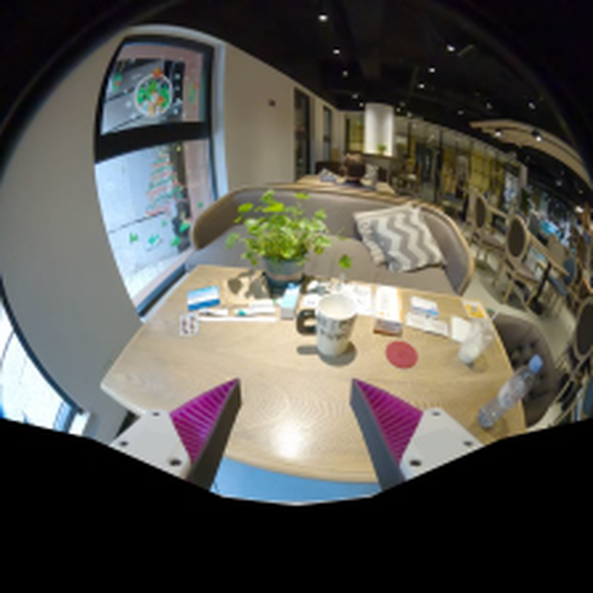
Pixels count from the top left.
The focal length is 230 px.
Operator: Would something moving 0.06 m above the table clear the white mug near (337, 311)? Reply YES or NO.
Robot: NO
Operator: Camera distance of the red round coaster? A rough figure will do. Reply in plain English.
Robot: Roughly 0.54 m.
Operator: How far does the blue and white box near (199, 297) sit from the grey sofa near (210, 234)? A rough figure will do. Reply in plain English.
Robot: Just about 0.99 m.
